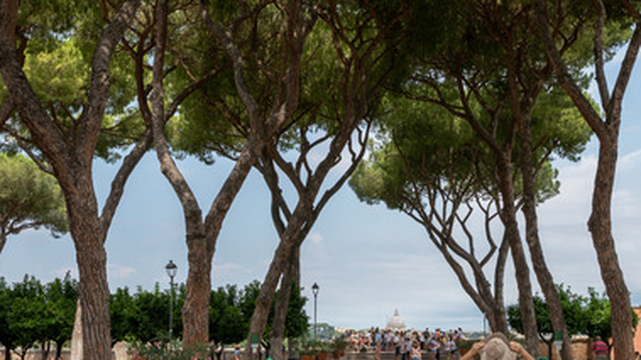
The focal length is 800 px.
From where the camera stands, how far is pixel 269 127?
51.4 ft

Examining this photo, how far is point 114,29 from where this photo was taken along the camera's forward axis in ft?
39.1

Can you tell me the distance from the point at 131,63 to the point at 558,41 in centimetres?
1049

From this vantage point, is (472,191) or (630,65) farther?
(472,191)

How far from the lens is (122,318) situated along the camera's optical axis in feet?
92.2

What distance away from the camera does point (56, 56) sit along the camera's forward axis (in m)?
19.9

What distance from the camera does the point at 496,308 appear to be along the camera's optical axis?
997 inches

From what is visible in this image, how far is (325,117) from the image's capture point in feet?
77.0

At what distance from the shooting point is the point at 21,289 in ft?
89.6

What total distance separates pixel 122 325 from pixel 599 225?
60.4 ft

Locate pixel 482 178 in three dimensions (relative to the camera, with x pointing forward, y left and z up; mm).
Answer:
(27600, -5676, 61)

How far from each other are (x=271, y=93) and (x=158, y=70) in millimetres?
5544

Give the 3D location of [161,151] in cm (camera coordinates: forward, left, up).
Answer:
(1453, 278, 51)

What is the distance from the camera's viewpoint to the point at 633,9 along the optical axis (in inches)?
654

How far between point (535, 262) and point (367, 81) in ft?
19.5

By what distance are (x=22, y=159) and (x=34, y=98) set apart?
82.5ft

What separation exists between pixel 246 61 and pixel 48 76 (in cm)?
464

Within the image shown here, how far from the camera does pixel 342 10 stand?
65.1 ft

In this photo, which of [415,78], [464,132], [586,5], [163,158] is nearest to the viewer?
[163,158]

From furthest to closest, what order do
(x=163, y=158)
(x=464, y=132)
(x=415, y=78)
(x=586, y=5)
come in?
(x=464, y=132) > (x=415, y=78) > (x=586, y=5) > (x=163, y=158)

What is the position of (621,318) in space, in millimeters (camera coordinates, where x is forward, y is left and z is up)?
(14316, -5531, -2547)

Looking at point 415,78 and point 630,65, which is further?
point 415,78

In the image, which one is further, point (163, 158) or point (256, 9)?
point (256, 9)
